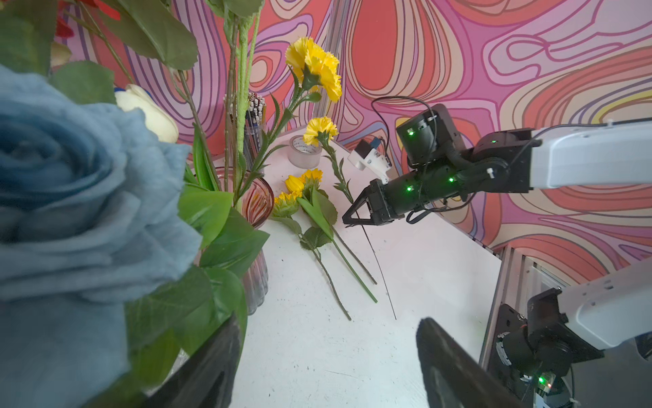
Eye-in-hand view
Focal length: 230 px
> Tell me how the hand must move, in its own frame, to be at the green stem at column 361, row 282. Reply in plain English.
Using the gripper's own axes, the move from the fingertips to the green stem at column 361, row 282 is 6.7 cm right, 25.3 cm down and 27.3 cm forward.
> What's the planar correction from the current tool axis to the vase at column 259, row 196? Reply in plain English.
To line the gripper up with the vase at column 259, row 196 in its own frame, it should move 8.2 cm left and 3.1 cm down.
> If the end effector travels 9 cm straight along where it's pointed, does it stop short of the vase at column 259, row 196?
yes
